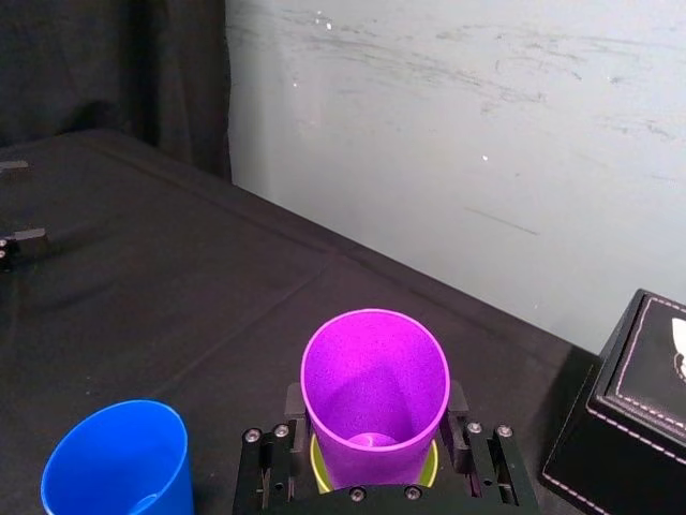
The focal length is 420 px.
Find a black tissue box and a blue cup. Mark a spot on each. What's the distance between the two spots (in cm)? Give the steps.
Black tissue box: pixel (632, 420), depth ≈ 21.7 cm
Blue cup: pixel (116, 460), depth ≈ 23.6 cm
Gap in the image plane ≈ 28.0 cm
Depth gap = 23.6 − 21.7 = 1.9 cm
Distance = √(gap in the image plane² + depth gap²) = √(28.0² + 1.9²) = 28.1 cm
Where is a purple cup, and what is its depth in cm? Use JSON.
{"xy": [375, 392], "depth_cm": 20.1}
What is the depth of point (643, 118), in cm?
48.3
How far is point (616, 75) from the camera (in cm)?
48.2
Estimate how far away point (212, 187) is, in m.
0.599
